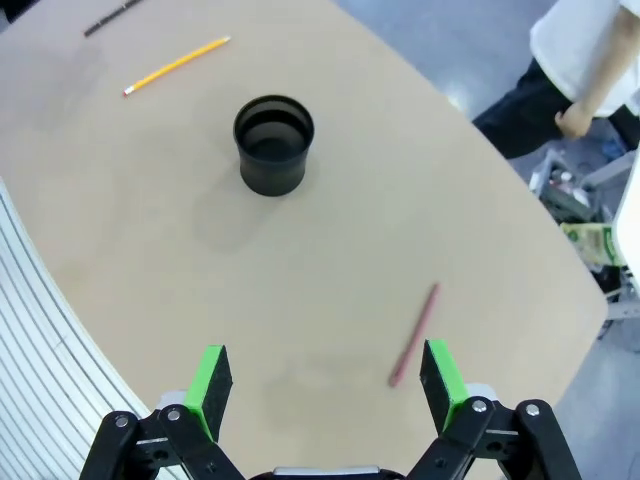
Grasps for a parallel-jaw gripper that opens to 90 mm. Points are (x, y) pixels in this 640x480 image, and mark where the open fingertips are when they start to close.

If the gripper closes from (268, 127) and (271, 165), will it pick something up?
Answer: No

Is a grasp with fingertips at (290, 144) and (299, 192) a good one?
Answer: Yes

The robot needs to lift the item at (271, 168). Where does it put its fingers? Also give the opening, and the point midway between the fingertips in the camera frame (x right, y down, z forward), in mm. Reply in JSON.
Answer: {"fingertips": [[232, 164], [312, 170]], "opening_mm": 87, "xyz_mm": [-51, -86, 379]}

